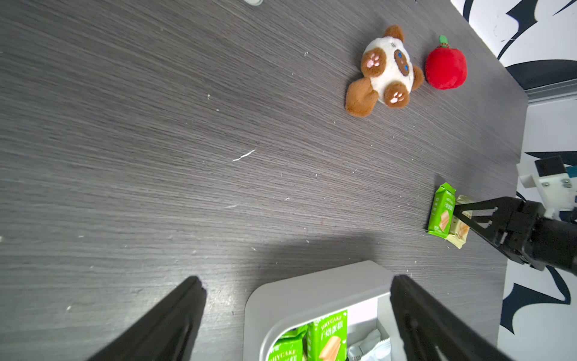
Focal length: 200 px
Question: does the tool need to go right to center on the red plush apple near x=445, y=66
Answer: Yes.

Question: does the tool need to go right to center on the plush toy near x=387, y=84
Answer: Yes.

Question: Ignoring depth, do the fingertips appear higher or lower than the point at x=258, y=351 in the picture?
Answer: Higher.

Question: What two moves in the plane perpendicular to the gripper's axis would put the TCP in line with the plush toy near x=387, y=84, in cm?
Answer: Right: 11.4 centimetres, up: 7.0 centimetres.

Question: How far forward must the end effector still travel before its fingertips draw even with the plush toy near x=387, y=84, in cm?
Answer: 19.4 centimetres.

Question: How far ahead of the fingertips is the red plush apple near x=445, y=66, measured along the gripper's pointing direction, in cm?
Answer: 27.0 centimetres.

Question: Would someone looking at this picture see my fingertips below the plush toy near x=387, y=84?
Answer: Yes.

